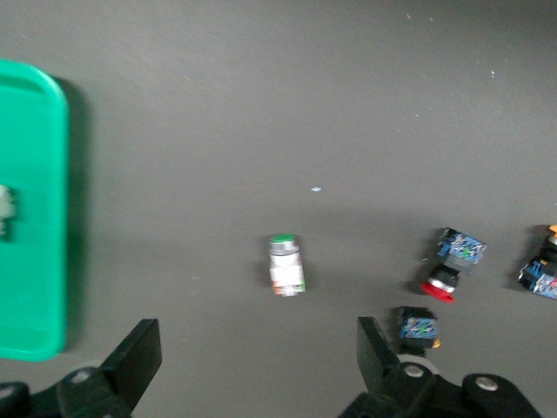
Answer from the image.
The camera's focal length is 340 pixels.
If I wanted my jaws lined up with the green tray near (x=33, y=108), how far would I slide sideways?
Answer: It's 251 millimeters left.
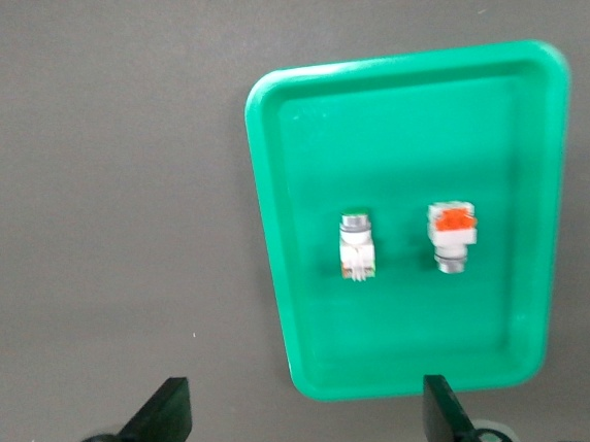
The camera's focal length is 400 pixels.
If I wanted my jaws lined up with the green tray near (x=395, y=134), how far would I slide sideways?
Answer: It's 66 millimeters right.
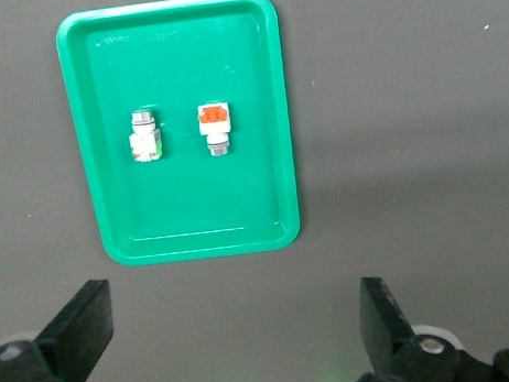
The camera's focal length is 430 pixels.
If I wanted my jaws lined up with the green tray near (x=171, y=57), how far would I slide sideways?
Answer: It's 108 millimeters left.
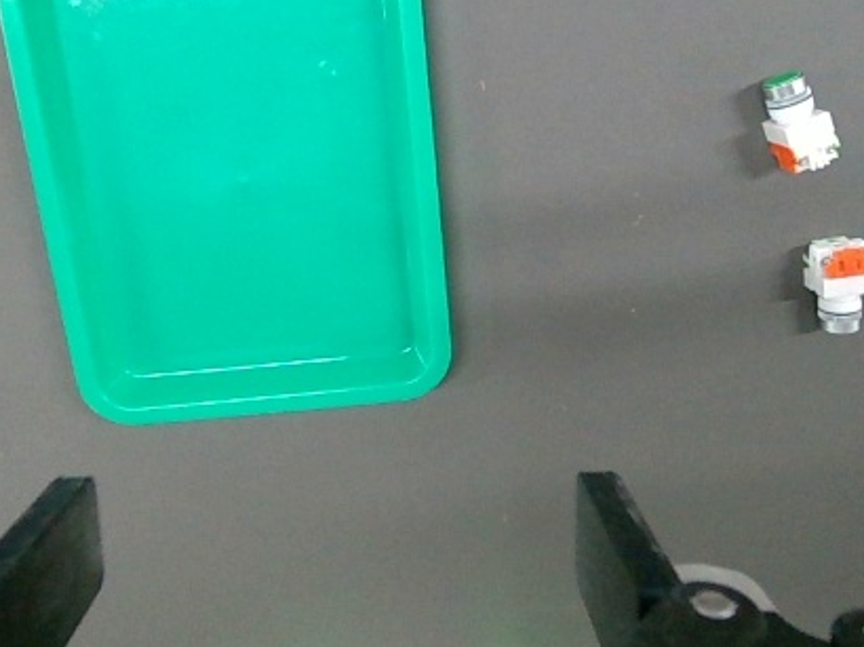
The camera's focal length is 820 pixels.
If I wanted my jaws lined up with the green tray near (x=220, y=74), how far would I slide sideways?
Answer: It's 106 millimeters left.
